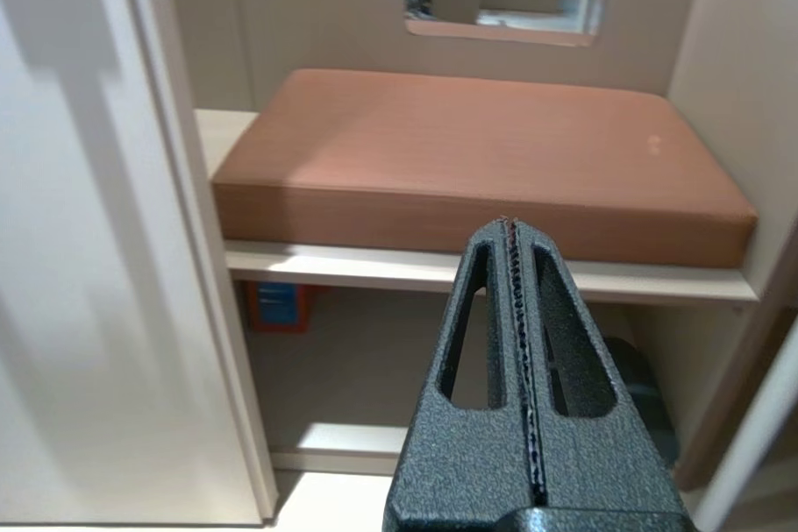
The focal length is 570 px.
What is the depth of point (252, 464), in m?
0.785
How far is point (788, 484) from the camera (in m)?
1.004
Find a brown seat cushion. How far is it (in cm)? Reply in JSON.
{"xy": [382, 159], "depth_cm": 75.2}
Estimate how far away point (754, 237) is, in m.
0.731
